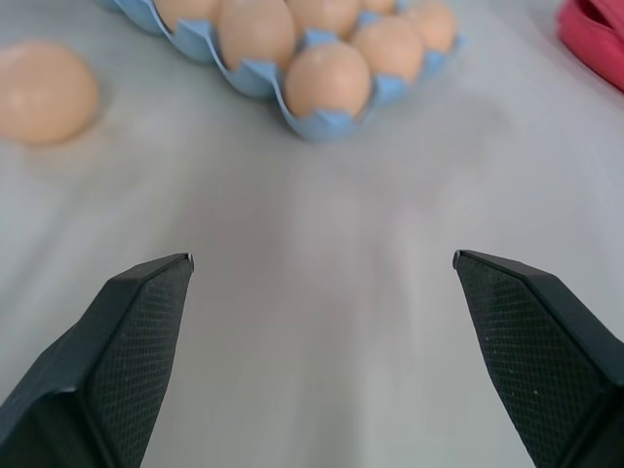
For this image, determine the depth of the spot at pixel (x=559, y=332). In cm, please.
Around 6 centimeters
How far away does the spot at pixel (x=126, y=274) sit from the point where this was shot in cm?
Around 8 centimeters
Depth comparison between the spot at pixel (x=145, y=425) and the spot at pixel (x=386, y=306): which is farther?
The spot at pixel (x=386, y=306)
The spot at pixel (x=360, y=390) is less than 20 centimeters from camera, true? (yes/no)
Yes
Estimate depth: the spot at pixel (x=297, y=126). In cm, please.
Around 19 centimeters
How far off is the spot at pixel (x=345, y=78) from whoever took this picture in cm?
Around 17 centimeters
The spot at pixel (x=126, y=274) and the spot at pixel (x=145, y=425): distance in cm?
Around 3 centimeters
